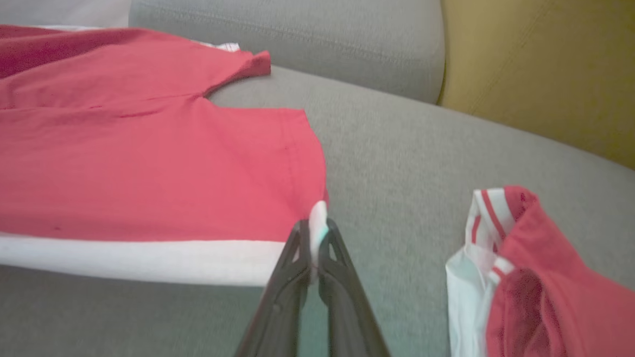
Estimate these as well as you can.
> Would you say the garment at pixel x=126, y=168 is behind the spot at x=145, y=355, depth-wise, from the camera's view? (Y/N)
Y
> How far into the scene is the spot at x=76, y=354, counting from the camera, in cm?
12.2 cm
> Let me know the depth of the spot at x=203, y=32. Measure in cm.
44.2 cm
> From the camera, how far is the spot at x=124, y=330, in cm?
13.1 cm
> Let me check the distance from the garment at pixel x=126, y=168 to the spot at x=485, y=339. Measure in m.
0.238 m
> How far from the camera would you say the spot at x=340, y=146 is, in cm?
23.2 cm
